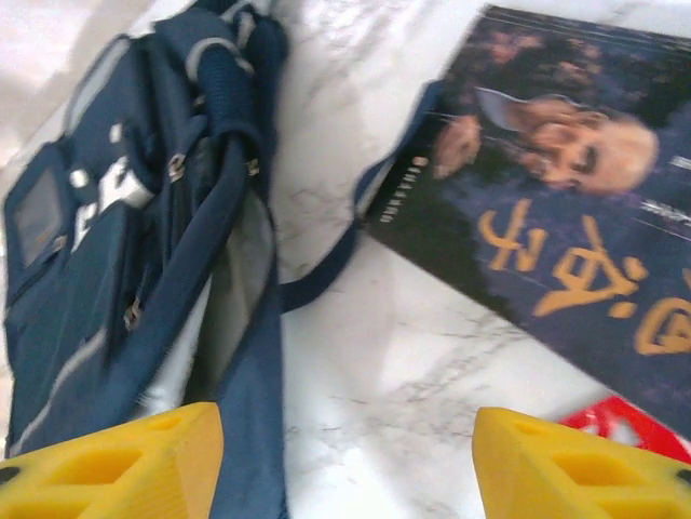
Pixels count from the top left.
How far away is the bag at column 130, row 248 from the hand's fingertips?
Answer:
23cm.
How far away is the dark book at column 561, row 216 from the hand's fingertips?
Answer:
15cm.
